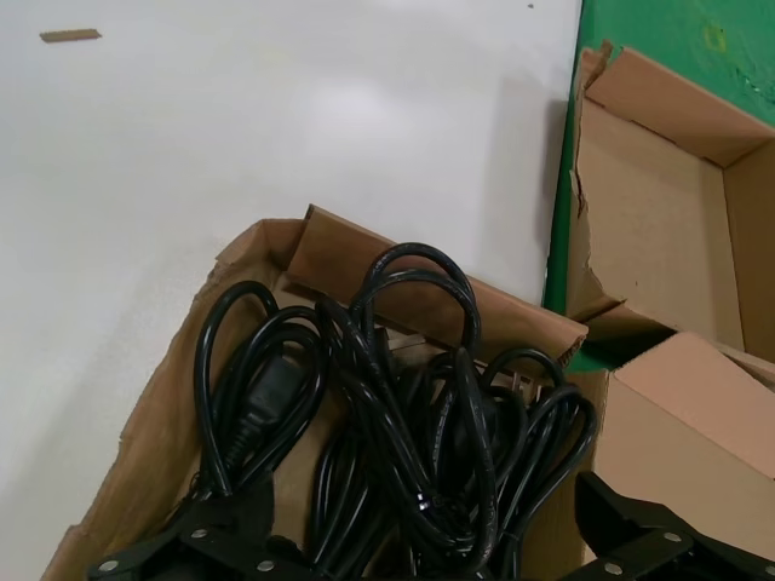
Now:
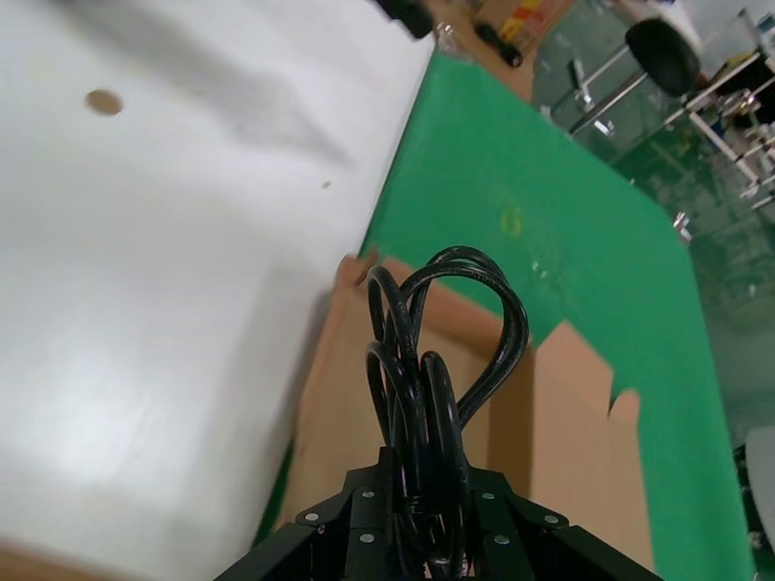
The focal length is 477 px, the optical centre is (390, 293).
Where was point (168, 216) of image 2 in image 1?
[406, 34]
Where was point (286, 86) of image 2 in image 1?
out of view
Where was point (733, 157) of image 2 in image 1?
out of view
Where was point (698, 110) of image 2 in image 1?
out of view
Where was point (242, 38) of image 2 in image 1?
out of view
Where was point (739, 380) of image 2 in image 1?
out of view
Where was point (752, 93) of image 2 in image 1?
out of view
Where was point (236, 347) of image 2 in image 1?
[490, 145]
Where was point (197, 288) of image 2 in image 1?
[446, 95]
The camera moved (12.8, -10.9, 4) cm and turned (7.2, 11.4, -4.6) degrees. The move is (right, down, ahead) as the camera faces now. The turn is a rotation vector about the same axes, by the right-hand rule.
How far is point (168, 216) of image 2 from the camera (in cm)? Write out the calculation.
In image 1: (406, 34)
Lens distortion: small
With the camera's turn undone = (406, 34) rotated by (-7.2, -11.4, 4.6) degrees = (330, 103)
Shift in x = 330 - 168 = 162 px
Pixels from centre = 330 - 390 = -60 px
Depth = (focal length * move right - pixels from centre * move ahead) / shift = (477 * 12.8 - (-60) * 4) / 162 = (6105.6 - (-240)) / 162 = 6345.6 / 162 = 39.2 cm
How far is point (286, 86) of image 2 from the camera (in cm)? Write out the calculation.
In image 1: out of view, so can't triangulate
Estimated depth ≈ 52.0 cm
